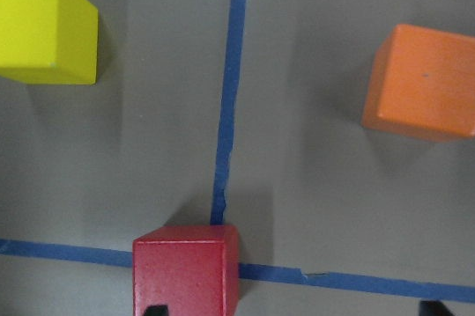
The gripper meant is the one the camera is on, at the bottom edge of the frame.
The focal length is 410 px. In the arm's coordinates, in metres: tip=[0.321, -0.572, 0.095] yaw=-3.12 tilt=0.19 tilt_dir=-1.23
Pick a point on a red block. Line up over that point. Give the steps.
Red block: at (185, 265)
Going straight down, the gripper lands at: (290, 268)
Offset right in the picture ≈ -0.054 m
Offset up in the picture ≈ 0.011 m
Picture right, in the arm's axes = (cos(yaw), sin(yaw)) = (cos(-3.12), sin(-3.12)) = (-1.000, -0.022)
Picture up, in the arm's axes = (-sin(yaw), cos(yaw)) = (0.022, -1.000)
Move = offset right × picture right + offset up × picture up = -0.054 × (-1.000, -0.022) + 0.011 × (0.022, -1.000) = (0.054, -0.010) m
Goal = tip + move = (0.321, -0.572) + (0.054, -0.010) = (0.375, -0.582) m
Length of the move = √(0.054² + (-0.010)²) = 0.055 m
Already lined up (within 0.02 m)? 0.055 ≥ 0.02, so no
